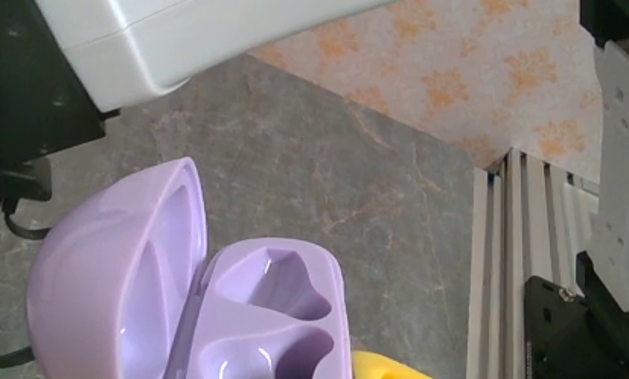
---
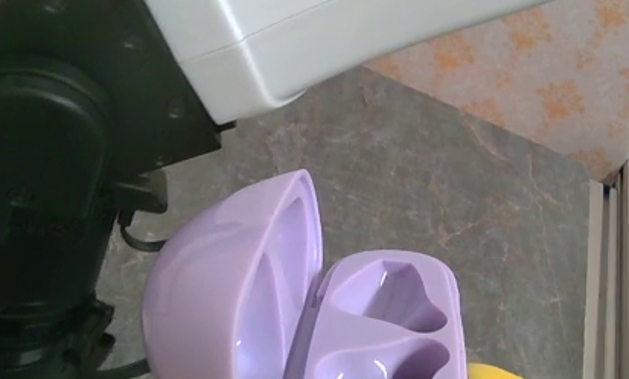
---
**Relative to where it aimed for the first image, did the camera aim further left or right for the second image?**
Left.

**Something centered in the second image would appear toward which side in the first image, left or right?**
Left.

